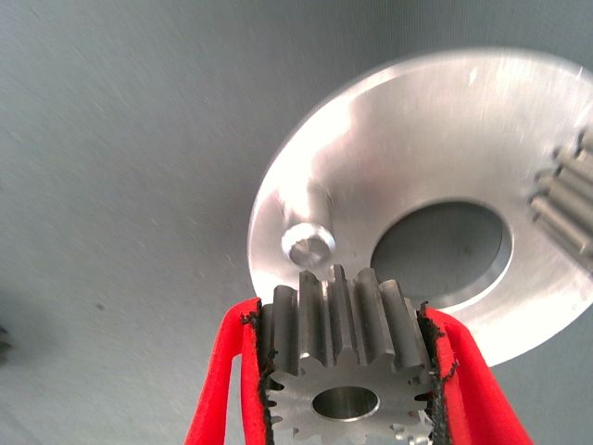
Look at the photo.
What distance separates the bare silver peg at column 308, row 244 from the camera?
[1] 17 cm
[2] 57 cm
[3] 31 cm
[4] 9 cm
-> [4] 9 cm
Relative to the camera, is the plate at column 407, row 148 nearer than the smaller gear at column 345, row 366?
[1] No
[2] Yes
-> [1] No
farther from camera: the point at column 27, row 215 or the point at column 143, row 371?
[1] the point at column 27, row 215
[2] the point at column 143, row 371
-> [2] the point at column 143, row 371
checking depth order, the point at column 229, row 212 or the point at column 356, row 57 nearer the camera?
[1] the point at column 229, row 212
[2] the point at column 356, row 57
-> [2] the point at column 356, row 57
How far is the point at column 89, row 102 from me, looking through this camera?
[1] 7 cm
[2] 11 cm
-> [2] 11 cm
